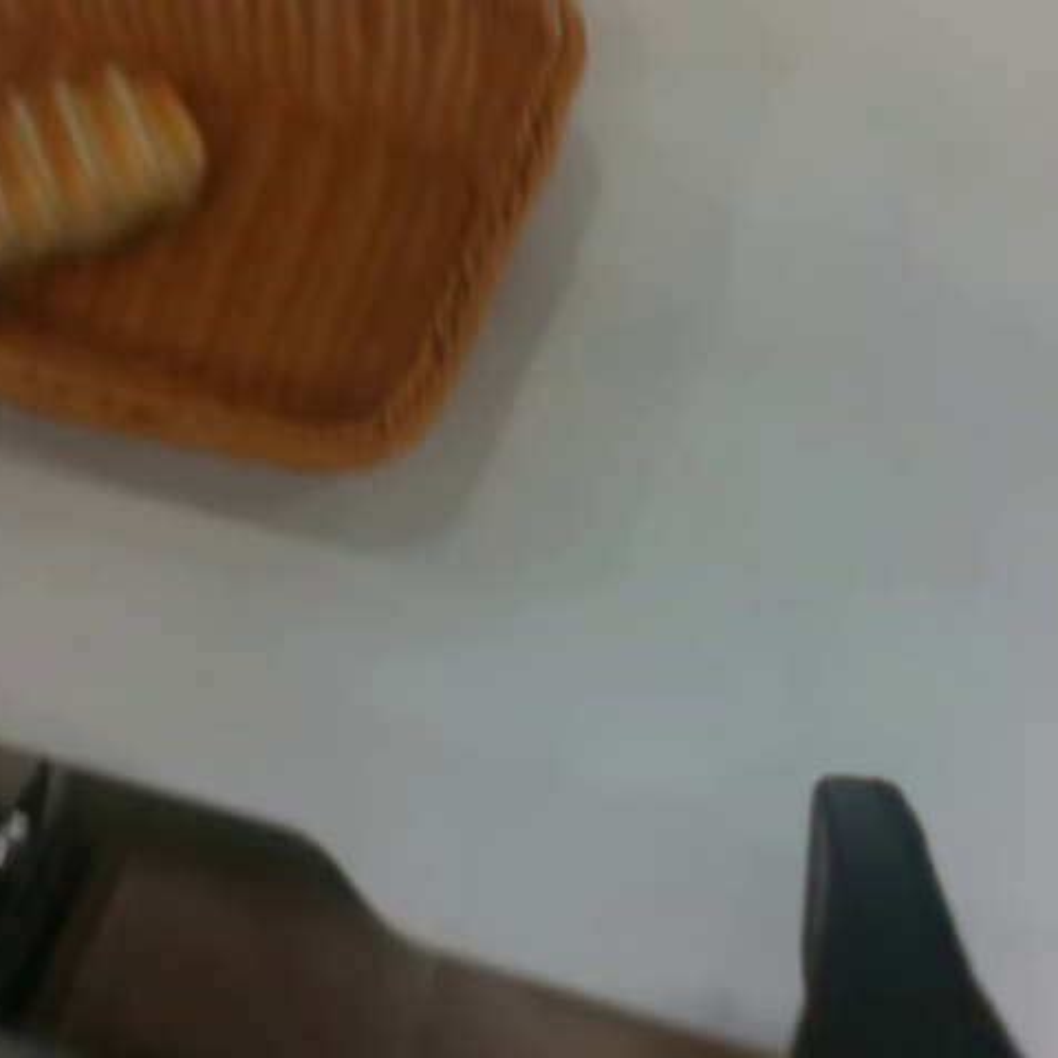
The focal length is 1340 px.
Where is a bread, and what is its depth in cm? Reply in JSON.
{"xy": [31, 177], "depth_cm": 50.2}
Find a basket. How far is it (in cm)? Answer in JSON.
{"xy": [477, 285], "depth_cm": 45.1}
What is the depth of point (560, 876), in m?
0.485
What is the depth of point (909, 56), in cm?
57.1
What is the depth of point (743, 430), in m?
0.530
